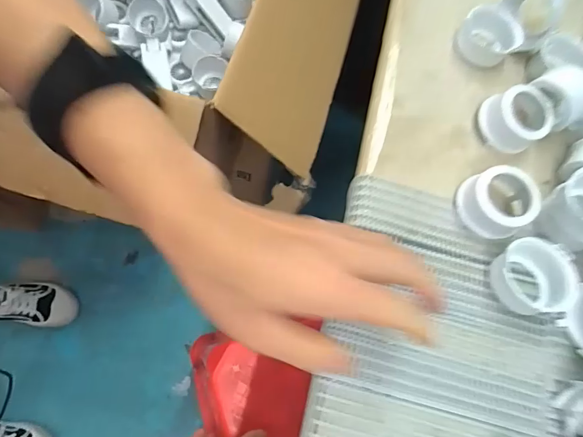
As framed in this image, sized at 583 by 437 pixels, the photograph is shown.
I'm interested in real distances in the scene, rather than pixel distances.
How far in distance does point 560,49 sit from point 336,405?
0.38 m

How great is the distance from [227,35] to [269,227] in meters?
0.56

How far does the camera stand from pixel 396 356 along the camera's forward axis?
0.26 meters

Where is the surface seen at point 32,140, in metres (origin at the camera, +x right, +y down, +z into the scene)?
(-0.297, -0.089, 0.442)

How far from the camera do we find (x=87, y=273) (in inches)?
37.44

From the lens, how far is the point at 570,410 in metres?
0.26

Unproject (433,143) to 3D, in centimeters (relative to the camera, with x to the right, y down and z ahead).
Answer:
(12.2, -6.5, 33.3)

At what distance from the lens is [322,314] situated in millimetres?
181

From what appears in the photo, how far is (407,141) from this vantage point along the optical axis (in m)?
0.33

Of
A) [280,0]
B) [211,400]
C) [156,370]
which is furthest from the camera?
[156,370]

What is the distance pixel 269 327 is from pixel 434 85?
0.28 meters

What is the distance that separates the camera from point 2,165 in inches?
17.55

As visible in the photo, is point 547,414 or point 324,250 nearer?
point 324,250

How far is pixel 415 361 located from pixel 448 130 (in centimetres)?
19.8

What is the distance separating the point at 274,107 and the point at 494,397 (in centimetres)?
89.3

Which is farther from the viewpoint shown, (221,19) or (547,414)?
(221,19)

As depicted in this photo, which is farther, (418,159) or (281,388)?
(281,388)

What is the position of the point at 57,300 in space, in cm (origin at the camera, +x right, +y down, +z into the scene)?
(-53.5, 18.8, 88.3)

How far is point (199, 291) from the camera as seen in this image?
0.18 m

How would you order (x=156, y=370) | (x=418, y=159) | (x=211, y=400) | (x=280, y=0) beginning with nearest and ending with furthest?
1. (x=418, y=159)
2. (x=211, y=400)
3. (x=280, y=0)
4. (x=156, y=370)

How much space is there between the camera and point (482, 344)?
0.901 feet

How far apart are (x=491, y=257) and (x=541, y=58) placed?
0.22 meters

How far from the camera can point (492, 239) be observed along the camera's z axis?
0.30 m
